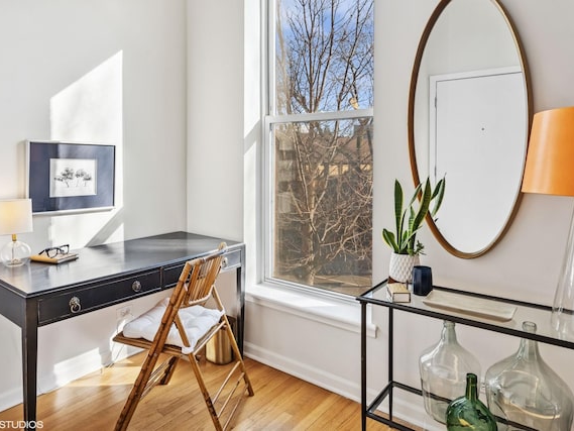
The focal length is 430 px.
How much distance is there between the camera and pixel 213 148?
2881 millimetres

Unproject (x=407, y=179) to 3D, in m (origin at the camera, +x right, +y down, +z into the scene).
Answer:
(0.56, -0.17, 2.04)

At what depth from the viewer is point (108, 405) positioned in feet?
7.41

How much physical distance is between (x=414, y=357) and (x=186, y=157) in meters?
1.97

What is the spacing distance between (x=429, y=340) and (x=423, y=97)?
112 cm

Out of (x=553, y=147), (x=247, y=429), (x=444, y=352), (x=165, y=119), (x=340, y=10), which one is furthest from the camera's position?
(x=165, y=119)

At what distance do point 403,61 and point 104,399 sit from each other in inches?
90.4

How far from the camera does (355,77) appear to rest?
241cm

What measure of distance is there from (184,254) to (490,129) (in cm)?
163

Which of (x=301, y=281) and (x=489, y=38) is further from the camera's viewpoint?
(x=301, y=281)

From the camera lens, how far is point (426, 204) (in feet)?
5.94

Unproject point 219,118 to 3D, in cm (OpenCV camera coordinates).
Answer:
(-44, -63, 282)

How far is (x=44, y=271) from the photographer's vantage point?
2.01 m

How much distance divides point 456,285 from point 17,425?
2.16m

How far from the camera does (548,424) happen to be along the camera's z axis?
4.94 feet

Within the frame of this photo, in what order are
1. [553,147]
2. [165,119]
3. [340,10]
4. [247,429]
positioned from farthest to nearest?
[165,119]
[340,10]
[247,429]
[553,147]

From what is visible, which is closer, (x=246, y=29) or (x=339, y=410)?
(x=339, y=410)

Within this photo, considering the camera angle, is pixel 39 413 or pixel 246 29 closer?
pixel 39 413

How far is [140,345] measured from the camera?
6.43 feet

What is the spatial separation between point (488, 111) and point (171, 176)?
6.61 feet

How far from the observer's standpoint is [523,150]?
1.70 meters

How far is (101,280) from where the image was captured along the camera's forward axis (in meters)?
1.92

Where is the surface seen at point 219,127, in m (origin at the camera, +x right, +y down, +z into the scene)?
(-0.44, -0.57, 2.83)
